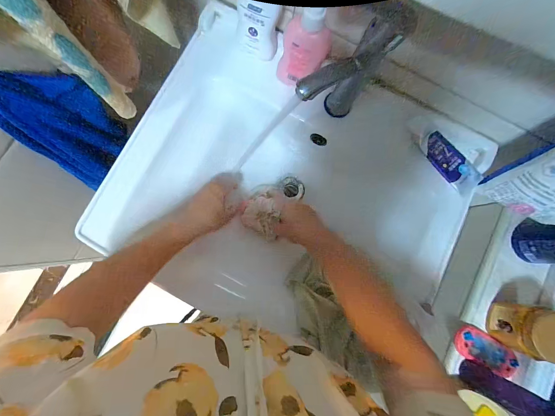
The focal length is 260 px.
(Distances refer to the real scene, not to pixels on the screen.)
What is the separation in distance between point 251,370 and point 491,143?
55.9cm

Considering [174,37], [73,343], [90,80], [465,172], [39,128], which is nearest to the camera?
[73,343]

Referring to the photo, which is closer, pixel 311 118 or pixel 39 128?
pixel 39 128

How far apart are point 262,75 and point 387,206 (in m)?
0.35

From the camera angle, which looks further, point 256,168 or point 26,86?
point 256,168

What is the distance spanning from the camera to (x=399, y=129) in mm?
517

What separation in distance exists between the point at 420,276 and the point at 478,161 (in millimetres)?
239

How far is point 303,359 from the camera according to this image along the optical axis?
11.84 inches

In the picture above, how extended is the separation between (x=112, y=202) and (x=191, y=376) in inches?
12.39

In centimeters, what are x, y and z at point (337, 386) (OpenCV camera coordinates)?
(5.9, 18.2, 26.7)

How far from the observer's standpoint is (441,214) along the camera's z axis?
0.48 meters

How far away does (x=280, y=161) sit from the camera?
584mm

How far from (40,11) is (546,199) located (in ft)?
2.25

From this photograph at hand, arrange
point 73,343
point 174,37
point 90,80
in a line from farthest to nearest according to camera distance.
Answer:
point 174,37 > point 90,80 > point 73,343

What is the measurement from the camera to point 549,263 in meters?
0.62

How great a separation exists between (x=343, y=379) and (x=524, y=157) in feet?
1.42

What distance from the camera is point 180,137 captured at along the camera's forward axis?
0.47m

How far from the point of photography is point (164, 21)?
0.41 meters

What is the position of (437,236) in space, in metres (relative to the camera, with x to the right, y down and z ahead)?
(0.284, 0.051, 0.483)

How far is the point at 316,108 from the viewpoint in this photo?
534 mm

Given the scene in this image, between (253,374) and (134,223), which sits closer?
(253,374)

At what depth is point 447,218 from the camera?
0.48 meters

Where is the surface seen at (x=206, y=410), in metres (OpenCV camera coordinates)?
(-0.061, 0.173, 0.219)
